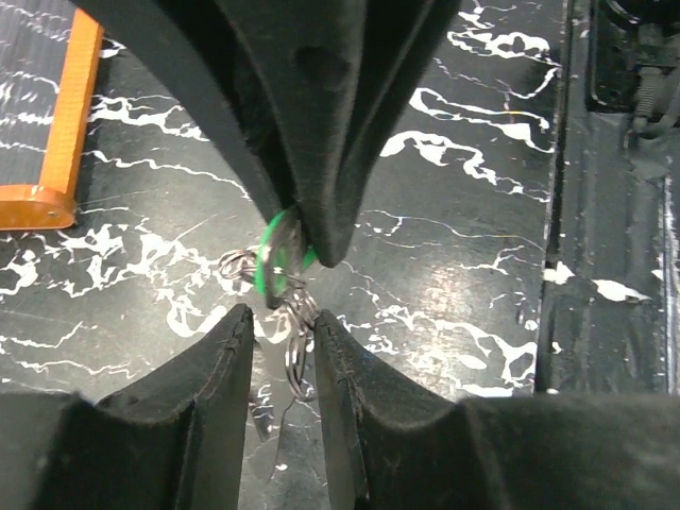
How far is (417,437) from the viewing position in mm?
44

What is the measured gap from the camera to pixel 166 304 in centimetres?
27.1

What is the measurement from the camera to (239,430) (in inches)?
4.45

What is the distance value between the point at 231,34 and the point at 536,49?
13.70 inches

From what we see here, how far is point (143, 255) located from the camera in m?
0.281

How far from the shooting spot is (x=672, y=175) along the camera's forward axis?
323 millimetres

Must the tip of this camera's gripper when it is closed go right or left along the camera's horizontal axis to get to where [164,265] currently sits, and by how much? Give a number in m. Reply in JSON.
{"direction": "left", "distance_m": 0.092}

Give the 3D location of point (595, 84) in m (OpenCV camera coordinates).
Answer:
(0.177, -0.119, 0.340)

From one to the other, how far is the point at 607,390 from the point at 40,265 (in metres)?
0.348

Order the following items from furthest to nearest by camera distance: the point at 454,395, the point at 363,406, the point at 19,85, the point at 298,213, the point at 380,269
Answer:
1. the point at 19,85
2. the point at 380,269
3. the point at 454,395
4. the point at 298,213
5. the point at 363,406

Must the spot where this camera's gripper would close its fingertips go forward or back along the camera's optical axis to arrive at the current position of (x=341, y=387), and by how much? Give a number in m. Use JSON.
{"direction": "back", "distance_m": 0.063}

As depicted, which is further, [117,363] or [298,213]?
[117,363]

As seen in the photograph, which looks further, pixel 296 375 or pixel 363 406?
pixel 296 375

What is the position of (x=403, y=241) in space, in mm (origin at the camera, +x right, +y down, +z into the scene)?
(39, -8, 296)

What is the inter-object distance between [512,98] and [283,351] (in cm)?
23.9

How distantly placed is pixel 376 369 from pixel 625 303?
0.843 feet

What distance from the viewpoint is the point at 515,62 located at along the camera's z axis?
13.84 inches

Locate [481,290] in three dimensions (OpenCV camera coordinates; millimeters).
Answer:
(85, 22, 288)

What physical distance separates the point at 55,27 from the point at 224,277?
0.257m

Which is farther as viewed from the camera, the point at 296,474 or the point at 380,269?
the point at 380,269

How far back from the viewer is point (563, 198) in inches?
12.42

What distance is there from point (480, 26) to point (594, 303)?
0.220 meters

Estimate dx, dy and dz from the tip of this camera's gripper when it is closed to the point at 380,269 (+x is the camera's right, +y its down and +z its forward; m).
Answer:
(0.043, -0.010, 0.141)

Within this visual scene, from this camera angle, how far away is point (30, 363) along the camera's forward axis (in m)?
0.253

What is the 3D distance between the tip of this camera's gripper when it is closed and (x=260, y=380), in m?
0.127

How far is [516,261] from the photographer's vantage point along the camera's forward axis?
11.65 inches

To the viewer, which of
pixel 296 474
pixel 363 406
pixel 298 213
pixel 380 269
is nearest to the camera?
pixel 363 406
